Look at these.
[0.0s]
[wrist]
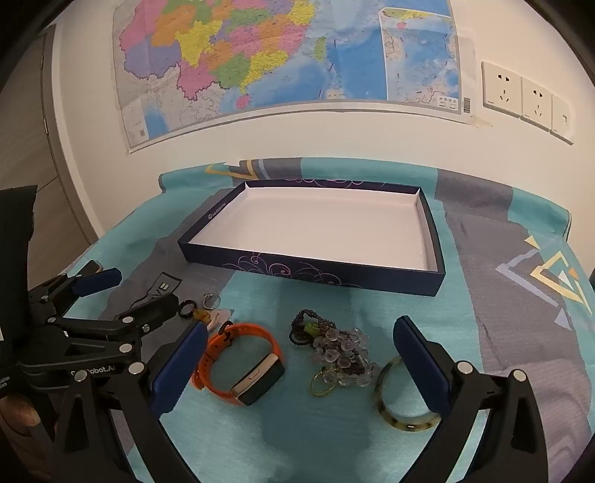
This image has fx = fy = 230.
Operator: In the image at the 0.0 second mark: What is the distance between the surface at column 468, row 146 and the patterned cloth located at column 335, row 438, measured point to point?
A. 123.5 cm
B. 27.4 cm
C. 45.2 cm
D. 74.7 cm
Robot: C
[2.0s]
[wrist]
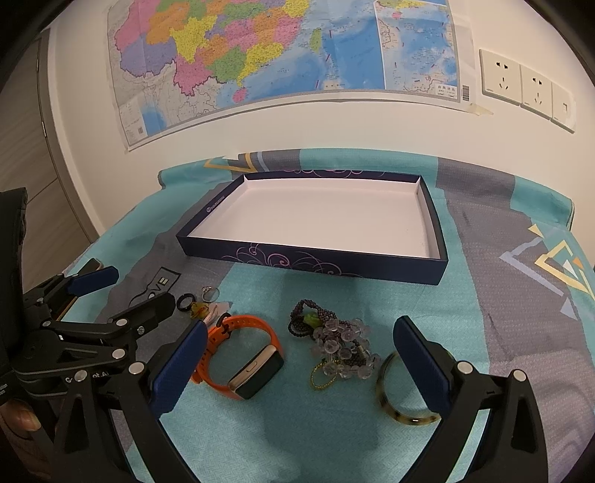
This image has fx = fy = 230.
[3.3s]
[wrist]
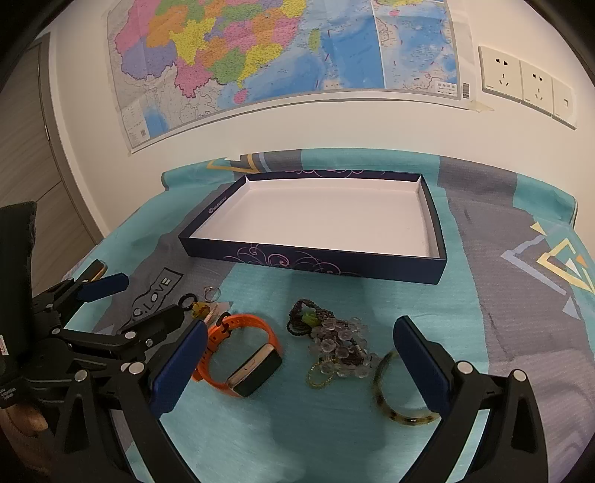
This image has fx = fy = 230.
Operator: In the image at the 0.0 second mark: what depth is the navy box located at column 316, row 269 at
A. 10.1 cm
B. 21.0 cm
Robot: B
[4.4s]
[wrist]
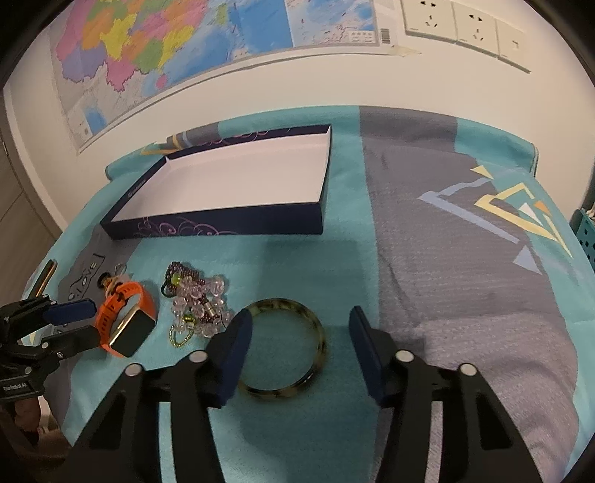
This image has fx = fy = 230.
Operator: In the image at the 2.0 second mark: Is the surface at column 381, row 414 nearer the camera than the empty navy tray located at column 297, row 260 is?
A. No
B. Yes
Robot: B
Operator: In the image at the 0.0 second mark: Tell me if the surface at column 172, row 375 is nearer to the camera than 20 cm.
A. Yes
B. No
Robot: A
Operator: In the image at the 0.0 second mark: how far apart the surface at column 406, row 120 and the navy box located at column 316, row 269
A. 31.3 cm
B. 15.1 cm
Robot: A
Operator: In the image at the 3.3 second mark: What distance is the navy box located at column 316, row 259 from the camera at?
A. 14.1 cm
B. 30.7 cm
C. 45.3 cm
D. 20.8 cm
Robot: D
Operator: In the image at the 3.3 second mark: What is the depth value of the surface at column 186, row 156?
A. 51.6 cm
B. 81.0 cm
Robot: A
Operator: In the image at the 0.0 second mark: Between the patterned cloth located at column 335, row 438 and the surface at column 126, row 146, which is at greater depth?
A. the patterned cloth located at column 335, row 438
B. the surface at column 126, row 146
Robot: B
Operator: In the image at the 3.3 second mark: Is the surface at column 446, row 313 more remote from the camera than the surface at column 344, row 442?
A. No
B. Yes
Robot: B
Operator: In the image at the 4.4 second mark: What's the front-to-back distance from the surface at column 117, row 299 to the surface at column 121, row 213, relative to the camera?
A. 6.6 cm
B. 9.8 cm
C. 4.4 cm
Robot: B
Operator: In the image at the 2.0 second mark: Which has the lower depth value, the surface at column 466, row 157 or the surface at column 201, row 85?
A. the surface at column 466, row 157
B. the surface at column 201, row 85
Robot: A
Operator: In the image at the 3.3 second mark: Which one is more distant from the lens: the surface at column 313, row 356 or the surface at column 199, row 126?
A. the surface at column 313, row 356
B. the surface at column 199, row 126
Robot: B
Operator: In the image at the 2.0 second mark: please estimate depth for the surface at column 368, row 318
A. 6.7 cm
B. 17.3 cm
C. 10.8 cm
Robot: B
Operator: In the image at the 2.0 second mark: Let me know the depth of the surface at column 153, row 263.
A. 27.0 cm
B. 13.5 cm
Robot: A
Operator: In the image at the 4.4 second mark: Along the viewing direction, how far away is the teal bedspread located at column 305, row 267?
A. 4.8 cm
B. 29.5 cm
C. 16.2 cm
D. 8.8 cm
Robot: C
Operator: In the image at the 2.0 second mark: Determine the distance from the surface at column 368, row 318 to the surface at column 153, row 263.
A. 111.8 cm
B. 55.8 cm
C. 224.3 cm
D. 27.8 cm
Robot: D
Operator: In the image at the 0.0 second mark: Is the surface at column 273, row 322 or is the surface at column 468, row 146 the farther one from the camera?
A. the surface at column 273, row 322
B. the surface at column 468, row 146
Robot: B
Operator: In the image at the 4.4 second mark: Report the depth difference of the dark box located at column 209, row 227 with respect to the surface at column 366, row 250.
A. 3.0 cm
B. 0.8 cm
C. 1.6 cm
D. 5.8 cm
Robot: A
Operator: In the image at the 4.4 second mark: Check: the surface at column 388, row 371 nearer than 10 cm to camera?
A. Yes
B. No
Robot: A
